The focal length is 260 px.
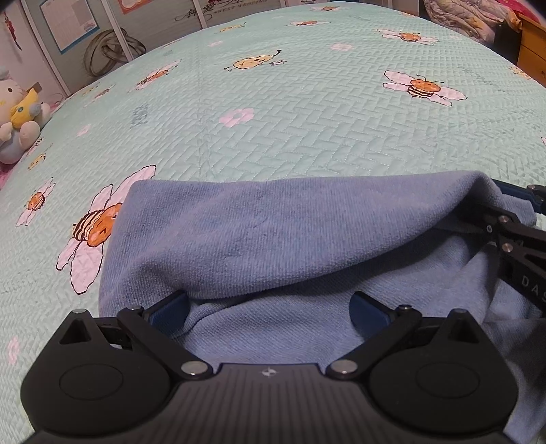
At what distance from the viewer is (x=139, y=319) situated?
85 mm

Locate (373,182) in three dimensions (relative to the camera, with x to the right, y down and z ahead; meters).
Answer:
(0.064, -0.031, 0.146)

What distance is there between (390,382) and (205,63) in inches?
28.19

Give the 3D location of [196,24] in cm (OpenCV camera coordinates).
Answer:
(-59.8, -171.9, 150.9)

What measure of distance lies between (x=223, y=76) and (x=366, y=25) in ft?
1.793

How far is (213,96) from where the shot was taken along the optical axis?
0.398 m

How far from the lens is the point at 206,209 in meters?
0.151

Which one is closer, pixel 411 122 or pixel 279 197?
pixel 279 197

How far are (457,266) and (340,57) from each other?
18.75 inches

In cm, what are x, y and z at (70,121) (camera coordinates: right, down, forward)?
(-71.9, -40.2, 64.4)

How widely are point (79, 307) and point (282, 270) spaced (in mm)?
244

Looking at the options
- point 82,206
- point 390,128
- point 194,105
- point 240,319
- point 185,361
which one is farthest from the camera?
point 194,105

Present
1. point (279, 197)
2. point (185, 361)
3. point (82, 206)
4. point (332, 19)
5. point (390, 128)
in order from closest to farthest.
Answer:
point (185, 361), point (279, 197), point (390, 128), point (82, 206), point (332, 19)

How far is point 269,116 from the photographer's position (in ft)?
1.056

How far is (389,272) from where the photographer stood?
0.444ft

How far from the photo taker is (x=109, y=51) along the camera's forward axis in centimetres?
142.8

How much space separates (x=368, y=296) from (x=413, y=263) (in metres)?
0.043

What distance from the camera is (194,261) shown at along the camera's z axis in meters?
0.128

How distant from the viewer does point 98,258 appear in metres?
0.247

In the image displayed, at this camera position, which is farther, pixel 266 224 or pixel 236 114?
pixel 236 114

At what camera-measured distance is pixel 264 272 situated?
12.6 cm

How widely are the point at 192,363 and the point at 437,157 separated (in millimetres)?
291
